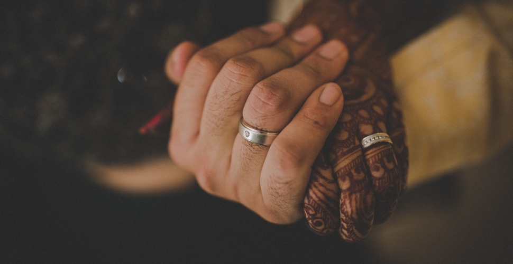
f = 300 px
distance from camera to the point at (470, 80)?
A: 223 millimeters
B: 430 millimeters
A: 223 millimeters

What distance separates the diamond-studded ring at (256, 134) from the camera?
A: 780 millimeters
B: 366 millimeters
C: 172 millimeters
C: 172 millimeters

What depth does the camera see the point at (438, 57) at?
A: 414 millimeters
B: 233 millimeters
B: 233 millimeters

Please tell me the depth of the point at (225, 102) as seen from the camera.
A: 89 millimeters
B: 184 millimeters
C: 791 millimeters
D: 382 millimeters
B: 184 millimeters

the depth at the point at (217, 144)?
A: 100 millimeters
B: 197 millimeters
B: 197 millimeters

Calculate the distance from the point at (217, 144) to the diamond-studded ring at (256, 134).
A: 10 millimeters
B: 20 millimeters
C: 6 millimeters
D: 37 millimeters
D: 37 millimeters

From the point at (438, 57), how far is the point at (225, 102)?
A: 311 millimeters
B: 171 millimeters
B: 171 millimeters

